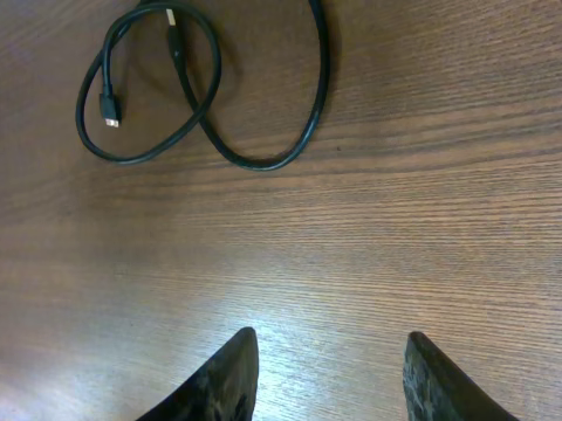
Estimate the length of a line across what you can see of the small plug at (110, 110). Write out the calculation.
True size ≈ 2.5 cm
Edge pixels: (110, 95), (110, 125)
Apparent size = 125 - 95 = 30 px
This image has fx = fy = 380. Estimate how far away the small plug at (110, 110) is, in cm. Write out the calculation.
Distance = focal length · true size / apparent size = 380 · 2.5 / 30 = 31.7 cm
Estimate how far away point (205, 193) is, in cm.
28.8
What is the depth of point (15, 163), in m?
0.44
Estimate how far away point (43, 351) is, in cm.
48.3
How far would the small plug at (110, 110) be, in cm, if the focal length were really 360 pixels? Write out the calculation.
Distance = focal length · true size / apparent size = 360 · 2.5 / 30 = 30.0 cm
